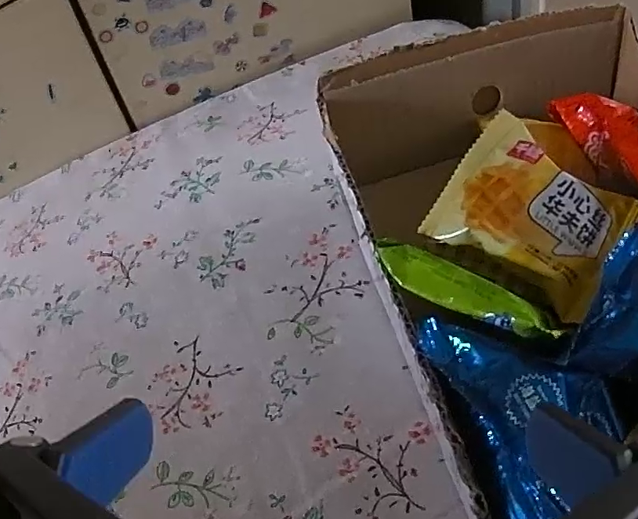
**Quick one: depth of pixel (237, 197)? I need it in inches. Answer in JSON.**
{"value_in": 15}

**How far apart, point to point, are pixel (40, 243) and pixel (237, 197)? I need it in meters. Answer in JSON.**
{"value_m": 0.16}

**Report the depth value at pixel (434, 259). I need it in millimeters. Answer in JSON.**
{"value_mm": 225}

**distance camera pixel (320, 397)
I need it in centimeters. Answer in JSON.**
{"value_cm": 27}

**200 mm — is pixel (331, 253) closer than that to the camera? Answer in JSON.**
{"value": false}

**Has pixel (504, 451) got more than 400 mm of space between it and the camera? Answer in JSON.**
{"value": false}

